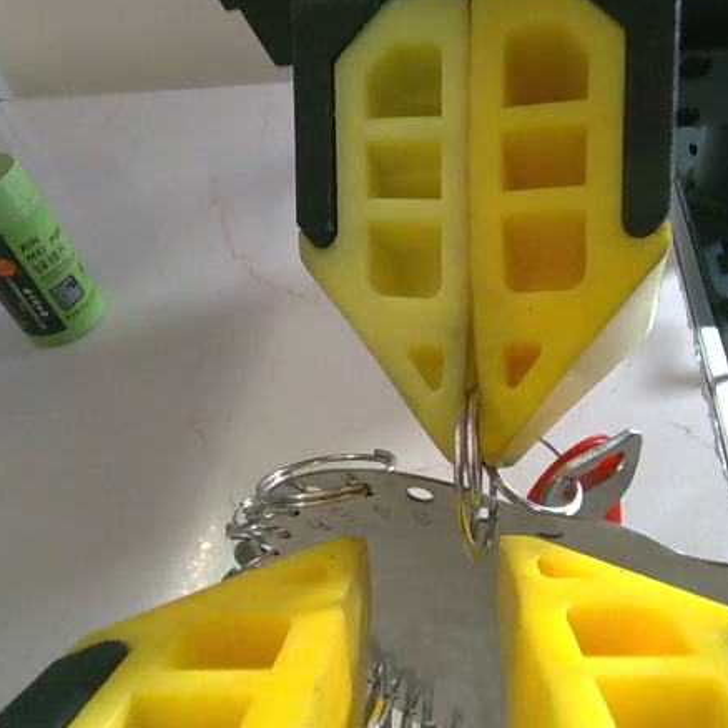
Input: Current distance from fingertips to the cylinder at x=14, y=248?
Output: 34.8 centimetres.
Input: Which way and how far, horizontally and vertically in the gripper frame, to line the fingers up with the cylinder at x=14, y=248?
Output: Left 22.4 centimetres / down 4.1 centimetres.
